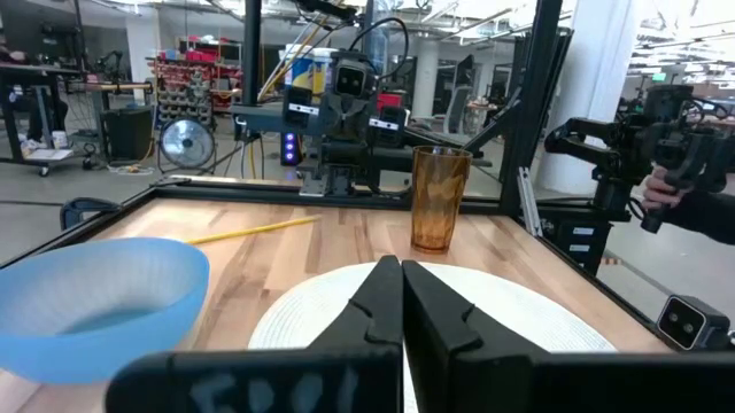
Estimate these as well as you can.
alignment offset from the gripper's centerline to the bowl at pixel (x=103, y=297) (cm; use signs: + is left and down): (+24.5, +12.5)
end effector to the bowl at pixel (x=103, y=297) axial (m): 0.181
